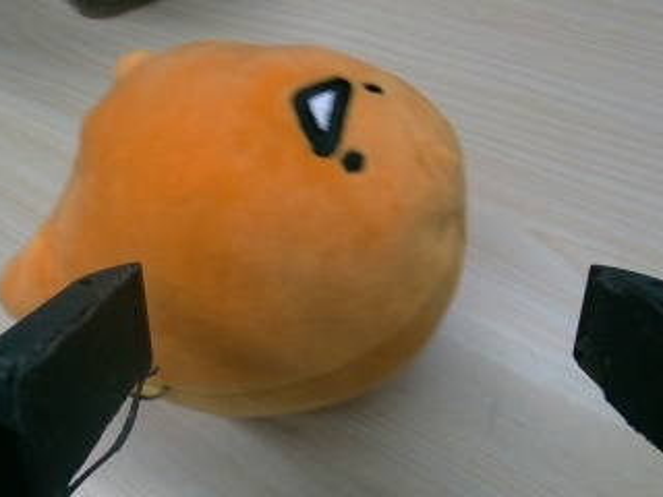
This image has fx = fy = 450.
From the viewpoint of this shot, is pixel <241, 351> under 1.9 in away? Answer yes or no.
no

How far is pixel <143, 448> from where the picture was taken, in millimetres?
164

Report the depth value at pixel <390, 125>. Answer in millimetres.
119

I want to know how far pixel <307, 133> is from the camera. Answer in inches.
4.4

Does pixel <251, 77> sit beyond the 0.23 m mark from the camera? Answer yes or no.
no

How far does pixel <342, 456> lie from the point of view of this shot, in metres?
0.162

